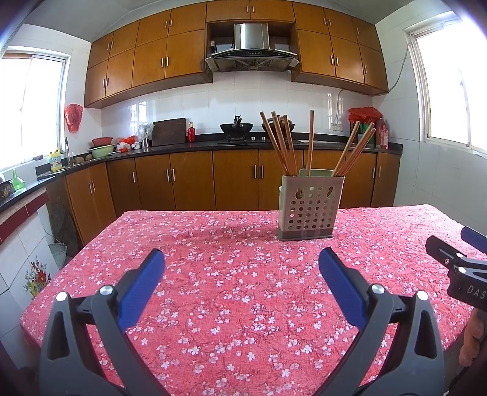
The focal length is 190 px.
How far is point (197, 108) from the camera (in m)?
1.872
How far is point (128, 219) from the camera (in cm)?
47.1
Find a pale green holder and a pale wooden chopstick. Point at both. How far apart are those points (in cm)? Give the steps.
Pale green holder: at (308, 201), depth ≈ 35.6 cm
Pale wooden chopstick: at (285, 169), depth ≈ 33.4 cm
Gap across the image ≈ 7.9 cm
Depth gap = 35.6 − 33.4 = 2.2 cm
Total distance = √(gap across the image² + depth gap²) = √(7.9² + 2.2²) = 8.2 cm
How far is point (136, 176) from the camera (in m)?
1.550
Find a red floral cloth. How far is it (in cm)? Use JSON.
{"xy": [242, 314], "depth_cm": 21.3}
